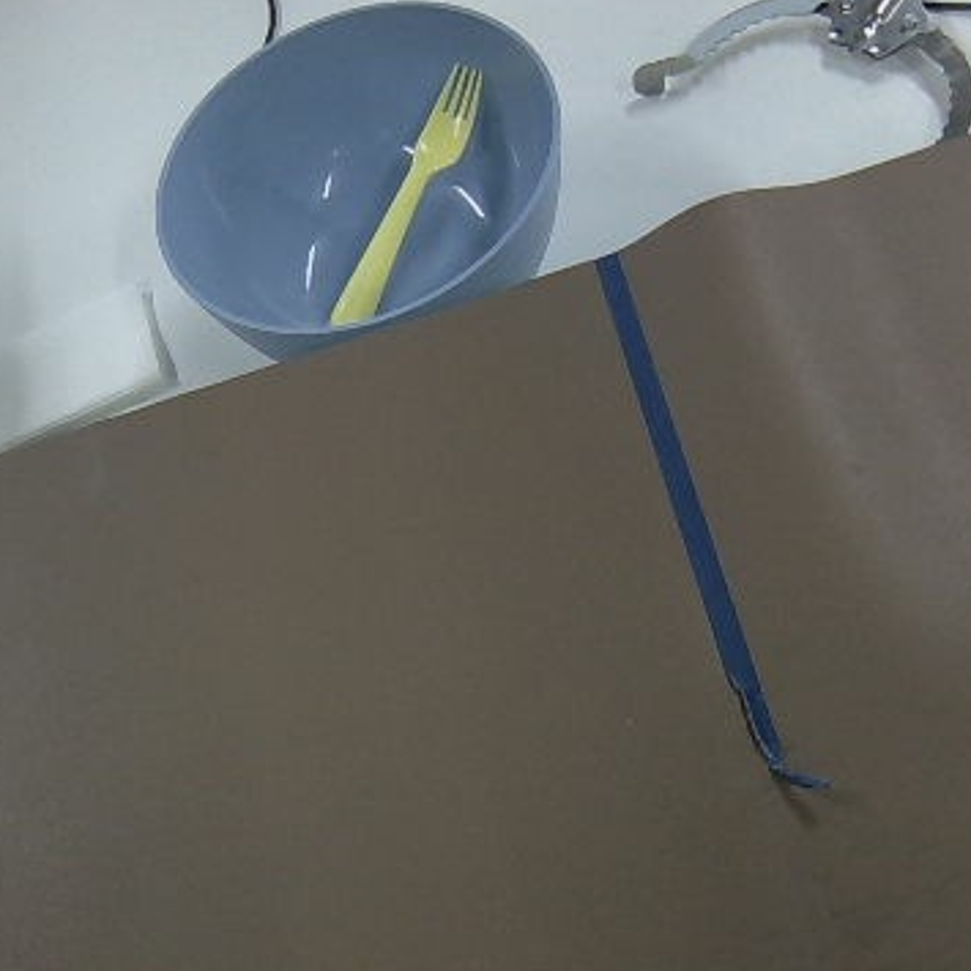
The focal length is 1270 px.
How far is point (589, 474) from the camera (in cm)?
48.2
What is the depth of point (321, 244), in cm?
65.1
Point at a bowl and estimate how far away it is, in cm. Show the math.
Position in the image: (285, 162)
Endpoints: (158, 238), (555, 106)
Apparent size = √((555 − 158)² + (238 − 106)²) = 418 px
Actual size ≈ 19.3 cm
Depth = focal length × actual size ÷ apparent size = 1270 × 19.3 ÷ 418 = 58.6 cm
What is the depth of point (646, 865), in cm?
42.0
